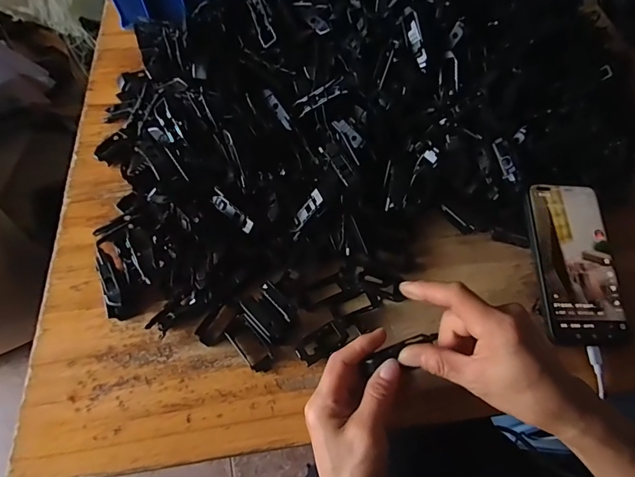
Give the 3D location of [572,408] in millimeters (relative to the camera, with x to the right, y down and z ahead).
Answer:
(167, 111, 250)

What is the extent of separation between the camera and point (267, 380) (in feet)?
1.138

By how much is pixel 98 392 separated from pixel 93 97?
362 millimetres

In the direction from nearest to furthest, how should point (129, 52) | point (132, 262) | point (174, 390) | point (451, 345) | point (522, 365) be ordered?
point (522, 365), point (451, 345), point (174, 390), point (132, 262), point (129, 52)

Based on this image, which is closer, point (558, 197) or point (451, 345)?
point (451, 345)

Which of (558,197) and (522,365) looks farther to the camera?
(558,197)

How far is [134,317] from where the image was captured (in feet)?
1.247

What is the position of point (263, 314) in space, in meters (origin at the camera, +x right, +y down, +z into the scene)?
(-0.047, 0.068, 0.358)

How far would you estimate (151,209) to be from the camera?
42.1 cm

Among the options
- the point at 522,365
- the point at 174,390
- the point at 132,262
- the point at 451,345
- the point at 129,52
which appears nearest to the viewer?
the point at 522,365

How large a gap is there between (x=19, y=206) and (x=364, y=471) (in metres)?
1.366

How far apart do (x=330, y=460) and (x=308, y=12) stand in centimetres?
45.4

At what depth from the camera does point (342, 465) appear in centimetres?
26.3

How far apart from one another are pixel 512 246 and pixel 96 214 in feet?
1.432

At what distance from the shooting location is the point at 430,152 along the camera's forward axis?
1.297 feet

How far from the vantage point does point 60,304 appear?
38.6 cm

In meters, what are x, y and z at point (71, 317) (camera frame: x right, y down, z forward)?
(-0.223, 0.072, 0.381)

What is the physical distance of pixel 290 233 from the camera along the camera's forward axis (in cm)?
40.7

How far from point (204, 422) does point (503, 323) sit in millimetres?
246

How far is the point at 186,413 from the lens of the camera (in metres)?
0.336

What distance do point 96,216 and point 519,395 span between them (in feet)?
1.391

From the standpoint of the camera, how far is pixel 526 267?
396 millimetres

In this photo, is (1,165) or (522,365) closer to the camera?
(522,365)
